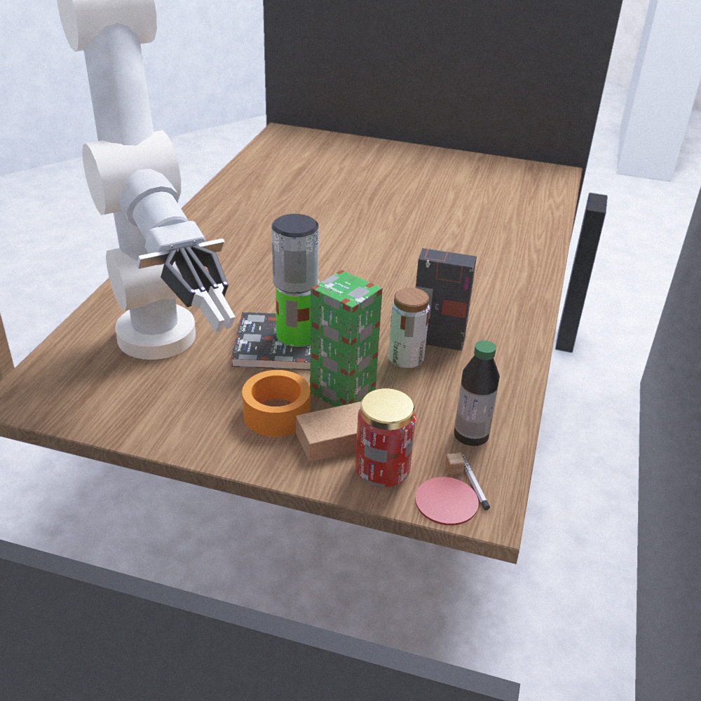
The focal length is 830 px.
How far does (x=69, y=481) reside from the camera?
2.030 m

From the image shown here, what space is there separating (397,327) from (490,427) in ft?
0.756

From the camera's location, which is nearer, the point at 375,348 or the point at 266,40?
the point at 375,348

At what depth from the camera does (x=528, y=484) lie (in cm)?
118.6

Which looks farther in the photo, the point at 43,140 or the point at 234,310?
the point at 43,140

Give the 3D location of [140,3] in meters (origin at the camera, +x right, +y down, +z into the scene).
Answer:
(-0.287, -0.474, 1.131)

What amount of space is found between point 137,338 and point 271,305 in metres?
0.268

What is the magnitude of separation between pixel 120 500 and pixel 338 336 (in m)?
1.005

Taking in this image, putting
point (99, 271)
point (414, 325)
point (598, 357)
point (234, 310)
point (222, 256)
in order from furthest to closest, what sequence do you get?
point (99, 271), point (598, 357), point (222, 256), point (234, 310), point (414, 325)

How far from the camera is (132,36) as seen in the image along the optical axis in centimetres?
114.4

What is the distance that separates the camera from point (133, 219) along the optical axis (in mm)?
1156

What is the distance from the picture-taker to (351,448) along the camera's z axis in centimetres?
122.1

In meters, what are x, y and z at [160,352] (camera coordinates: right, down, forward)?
(-0.316, 0.003, 1.380)

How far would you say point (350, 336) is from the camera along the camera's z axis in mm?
1209

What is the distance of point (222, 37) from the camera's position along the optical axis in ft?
12.223

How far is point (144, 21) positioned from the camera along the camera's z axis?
3.756ft

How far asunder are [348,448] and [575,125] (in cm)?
122.0
